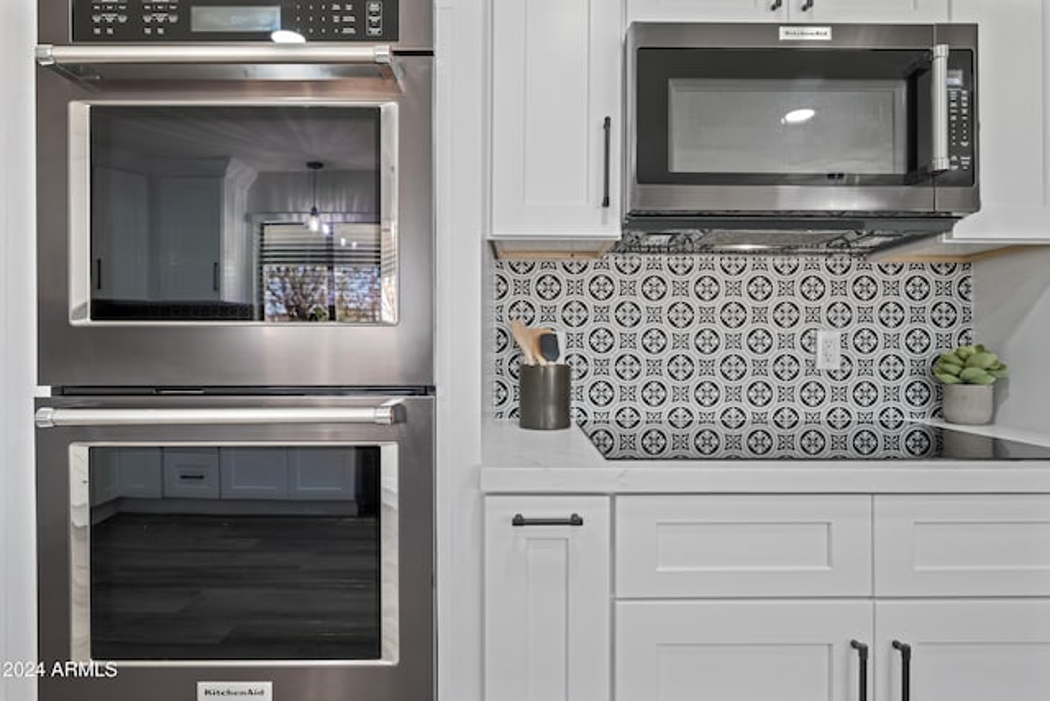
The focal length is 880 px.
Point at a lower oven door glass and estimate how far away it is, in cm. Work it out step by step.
Location: (235, 552)
Edge pixels: (74, 552), (396, 552)
Size in the image = 396 - 74 = 322 px
True size ≈ 61.4 cm
Depth = focal length * true size / size in the image = 880 * 61.4 / 322 = 167.8 cm
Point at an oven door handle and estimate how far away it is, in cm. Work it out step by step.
Location: (220, 416)
Edge pixels: (36, 416), (401, 416)
Size in the image = 401 - 36 = 365 px
True size ≈ 68.5 cm
Depth = focal length * true size / size in the image = 880 * 68.5 / 365 = 165.2 cm
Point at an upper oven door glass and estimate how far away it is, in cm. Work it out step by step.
Location: (238, 215)
Edge pixels: (74, 222), (396, 212)
Size in the image = sqrt((396 - 74)^2 + (222 - 212)^2) = 322 px
True size ≈ 60.7 cm
Depth = focal length * true size / size in the image = 880 * 60.7 / 322 = 165.9 cm
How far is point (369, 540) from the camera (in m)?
1.678
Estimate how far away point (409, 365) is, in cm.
169.1
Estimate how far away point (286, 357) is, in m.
1.686
